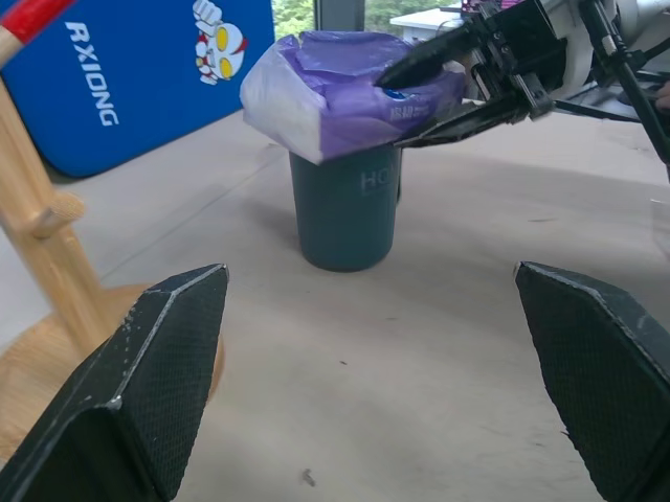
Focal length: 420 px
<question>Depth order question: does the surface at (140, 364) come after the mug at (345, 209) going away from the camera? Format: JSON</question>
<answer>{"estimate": false}</answer>
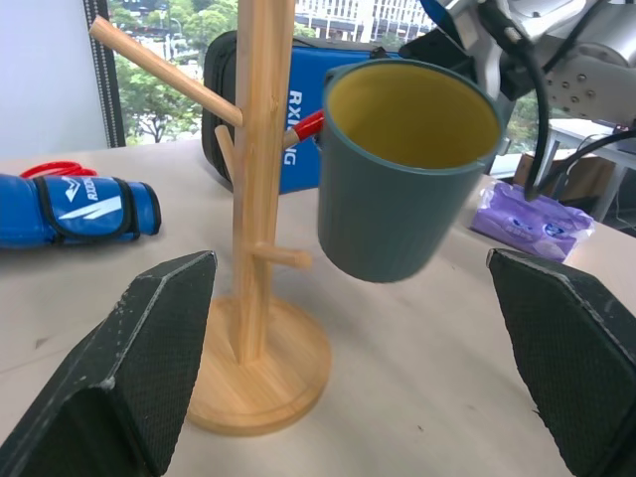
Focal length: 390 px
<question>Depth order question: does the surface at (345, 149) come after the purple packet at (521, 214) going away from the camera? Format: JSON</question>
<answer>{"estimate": false}</answer>
